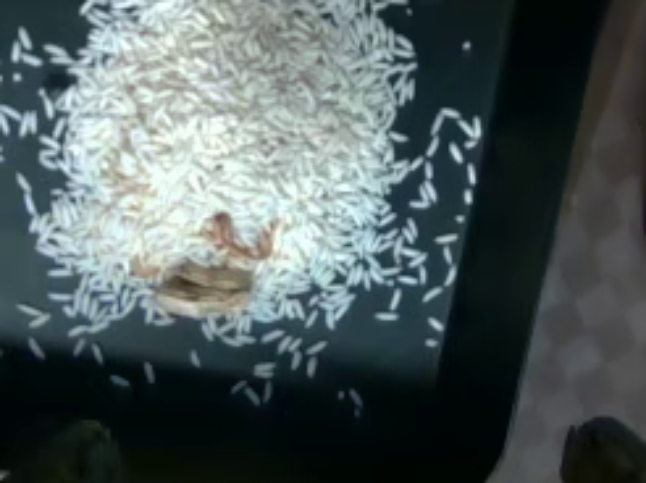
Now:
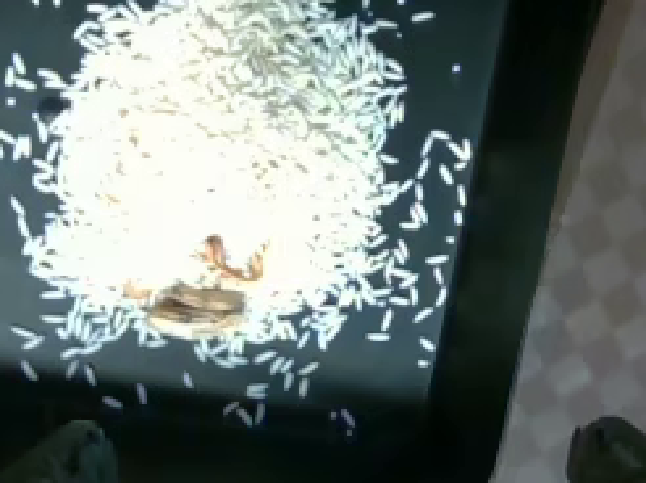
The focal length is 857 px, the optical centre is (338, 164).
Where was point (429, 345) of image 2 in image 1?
[437, 325]
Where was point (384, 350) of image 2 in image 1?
[393, 329]
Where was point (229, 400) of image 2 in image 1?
[237, 379]
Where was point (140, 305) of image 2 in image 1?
[147, 284]
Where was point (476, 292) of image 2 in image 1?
[484, 272]
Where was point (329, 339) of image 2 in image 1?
[337, 318]
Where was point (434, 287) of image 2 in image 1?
[443, 266]
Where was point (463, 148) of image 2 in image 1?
[473, 126]
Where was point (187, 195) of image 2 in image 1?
[195, 172]
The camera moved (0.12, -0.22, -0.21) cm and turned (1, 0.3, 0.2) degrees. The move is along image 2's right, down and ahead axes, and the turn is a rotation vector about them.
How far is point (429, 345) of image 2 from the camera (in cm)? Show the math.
Match in image 1: (437, 325)
Lens distortion: small
Without the rotation = (437, 325) rotated by (-1, -0.3, -0.2) degrees = (433, 340)
Parallax in y = 340 - 345 = -5 px, too small to triangulate
Depth ≈ 26.2 cm
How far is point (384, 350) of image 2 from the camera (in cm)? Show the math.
Match in image 1: (393, 329)
Lens distortion: small
Without the rotation = (393, 329) rotated by (-1, -0.3, -0.2) degrees = (389, 344)
Parallax in y = 344 - 350 = -6 px, too small to triangulate
Depth ≈ 26.0 cm
